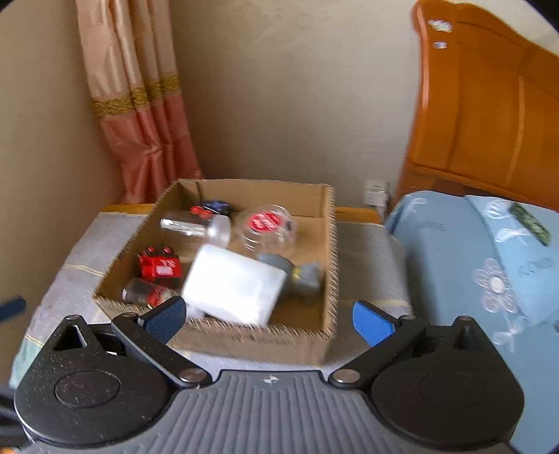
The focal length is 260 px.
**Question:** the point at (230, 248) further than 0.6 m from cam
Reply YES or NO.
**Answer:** NO

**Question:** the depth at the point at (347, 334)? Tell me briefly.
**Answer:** Roughly 0.286 m.

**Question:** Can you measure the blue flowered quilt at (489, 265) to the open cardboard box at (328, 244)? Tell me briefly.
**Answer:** ~0.497 m

